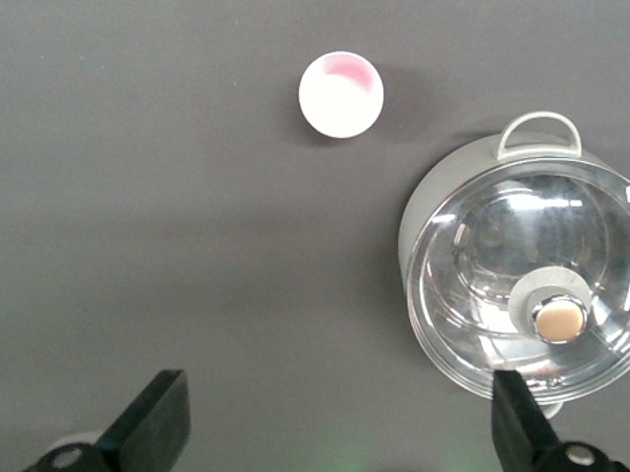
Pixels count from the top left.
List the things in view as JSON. ["pot with a clear lid", "small round white object with a pink patch", "two black gripper fingers", "grey surface"]
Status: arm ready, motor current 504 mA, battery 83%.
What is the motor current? The motor current is 504 mA.
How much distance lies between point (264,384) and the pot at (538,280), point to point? Roughly 38.9 centimetres
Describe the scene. A pale pot with a clear lid sits on the right of a plain grey surface, partly cut off by the edge of the photo. A small round white object with a pink patch is near the top. Two dark gripper fingers reach in from the bottom.
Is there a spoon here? No, there is no spoon in view.
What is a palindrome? A palindrome is a word or phrase that reads the same forwards and backwards.
